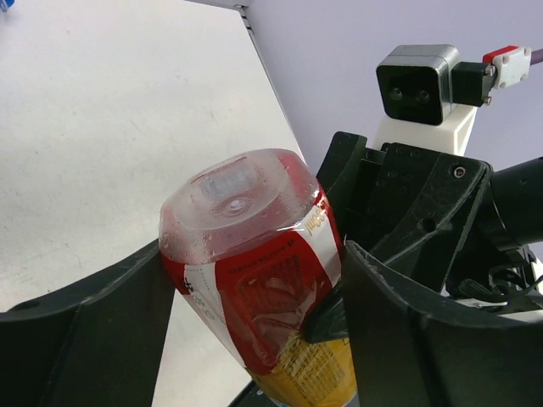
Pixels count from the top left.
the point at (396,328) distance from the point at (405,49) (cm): 18.5
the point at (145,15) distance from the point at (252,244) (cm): 63.9
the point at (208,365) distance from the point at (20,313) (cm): 48.7
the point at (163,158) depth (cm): 54.0
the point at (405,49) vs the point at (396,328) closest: point at (396,328)
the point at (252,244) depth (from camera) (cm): 11.2
